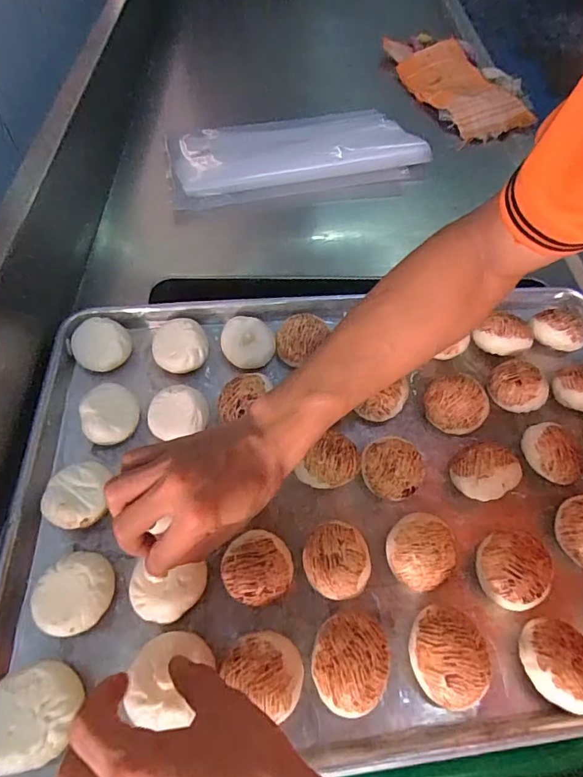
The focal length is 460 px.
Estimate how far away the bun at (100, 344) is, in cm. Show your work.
Edges: (69, 344), (132, 345)
Physical span ≈ 6.5 cm
Apparent span = √((132 − 69)² + (345 − 344)²) = 63 px
Distance = focal length × physical span ÷ apparent span = 460 × 6.5 ÷ 63 = 47.5 cm
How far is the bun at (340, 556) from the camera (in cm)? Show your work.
Edges: (335, 520), (335, 601)
Physical span ≈ 6.4 cm
Apparent span = 601 − 520 = 81 px
Distance = focal length × physical span ÷ apparent span = 460 × 6.4 ÷ 81 = 36.3 cm
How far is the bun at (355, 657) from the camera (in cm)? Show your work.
Edges: (351, 609), (351, 719)
Physical span ≈ 7.9 cm
Apparent span = 719 − 609 = 110 px
Distance = focal length × physical span ÷ apparent span = 460 × 7.9 ÷ 110 = 33.0 cm
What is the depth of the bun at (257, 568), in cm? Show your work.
Edges: (257, 529), (257, 607)
Physical span ≈ 6.1 cm
Apparent span = 607 − 529 = 78 px
Distance = focal length × physical span ÷ apparent span = 460 × 6.1 ÷ 78 = 36.0 cm
